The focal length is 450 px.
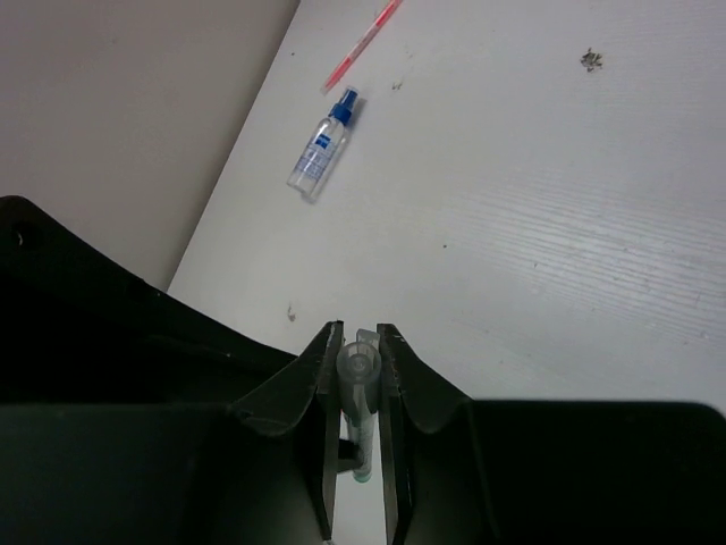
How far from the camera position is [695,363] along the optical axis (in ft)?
0.815

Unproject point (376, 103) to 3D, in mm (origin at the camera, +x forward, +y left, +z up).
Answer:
(494, -19, 185)

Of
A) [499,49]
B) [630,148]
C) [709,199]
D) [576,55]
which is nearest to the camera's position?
[709,199]

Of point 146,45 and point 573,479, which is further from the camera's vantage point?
point 146,45

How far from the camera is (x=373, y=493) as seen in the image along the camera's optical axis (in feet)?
1.153

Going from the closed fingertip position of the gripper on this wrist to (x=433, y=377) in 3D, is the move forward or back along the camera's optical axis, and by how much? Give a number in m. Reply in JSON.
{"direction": "back", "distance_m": 0.054}

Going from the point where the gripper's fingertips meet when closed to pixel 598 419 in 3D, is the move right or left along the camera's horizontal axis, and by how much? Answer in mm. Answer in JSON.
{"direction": "right", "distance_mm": 18}

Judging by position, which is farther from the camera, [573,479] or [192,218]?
[192,218]

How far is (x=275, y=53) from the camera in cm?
69.9

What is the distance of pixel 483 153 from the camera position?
1.256 feet

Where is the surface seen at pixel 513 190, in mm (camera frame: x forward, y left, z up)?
(355, -123, 64)

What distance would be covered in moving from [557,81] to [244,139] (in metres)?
0.451

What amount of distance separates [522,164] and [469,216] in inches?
2.29

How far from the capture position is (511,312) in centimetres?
32.6

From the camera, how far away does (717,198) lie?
0.872 feet

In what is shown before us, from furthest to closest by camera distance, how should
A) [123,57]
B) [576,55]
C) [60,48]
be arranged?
1. [123,57]
2. [60,48]
3. [576,55]

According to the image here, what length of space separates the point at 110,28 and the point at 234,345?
0.582 metres

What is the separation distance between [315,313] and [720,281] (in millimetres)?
324

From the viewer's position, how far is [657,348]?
10.32 inches

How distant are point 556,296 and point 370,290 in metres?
0.167

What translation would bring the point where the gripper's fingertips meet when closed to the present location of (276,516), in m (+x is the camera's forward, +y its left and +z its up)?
(-0.091, 0.011, -0.012)

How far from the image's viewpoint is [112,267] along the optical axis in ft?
0.428

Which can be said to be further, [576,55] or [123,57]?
[123,57]

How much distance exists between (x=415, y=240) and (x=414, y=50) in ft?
0.737

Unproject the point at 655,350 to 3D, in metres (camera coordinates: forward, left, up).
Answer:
(0.263, -0.176, -0.047)

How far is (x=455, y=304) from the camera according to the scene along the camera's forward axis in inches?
14.04

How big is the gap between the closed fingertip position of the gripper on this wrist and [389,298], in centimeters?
25.3
